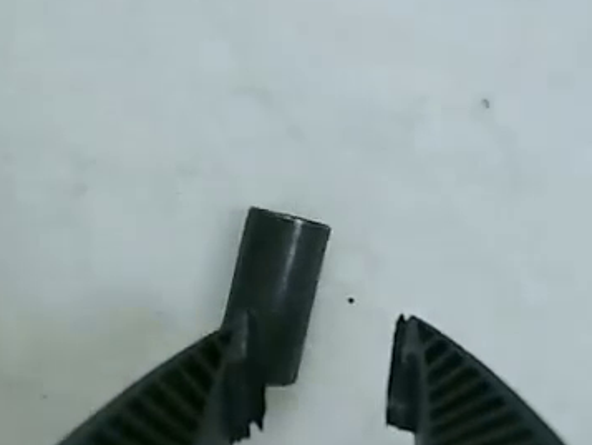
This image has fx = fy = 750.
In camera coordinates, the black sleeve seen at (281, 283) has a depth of 151mm.
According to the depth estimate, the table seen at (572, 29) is 159mm from the camera.
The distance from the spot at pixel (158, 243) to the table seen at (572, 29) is 101mm.
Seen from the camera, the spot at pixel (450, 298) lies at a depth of 160mm.
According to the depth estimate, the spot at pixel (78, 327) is 168mm from the camera.
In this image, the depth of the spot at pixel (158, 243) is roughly 167mm.
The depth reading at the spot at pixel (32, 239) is 170mm.
